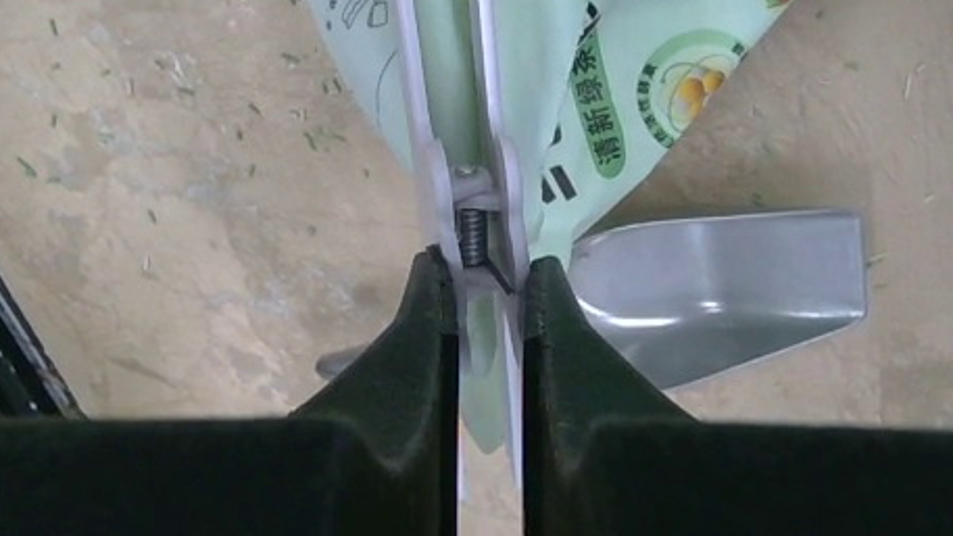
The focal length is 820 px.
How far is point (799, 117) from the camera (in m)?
0.343
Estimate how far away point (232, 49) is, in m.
0.343
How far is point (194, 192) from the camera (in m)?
0.368
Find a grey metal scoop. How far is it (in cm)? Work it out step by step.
Position in the image: (699, 299)
Edge pixels: (712, 218), (728, 367)
Size in the image = √((728 - 712)² + (367 - 218)²) = 150 px
Physical size ≈ 6.6 cm
Distance = focal length × physical size / size in the image = 820 × 6.6 / 150 = 36.1 cm
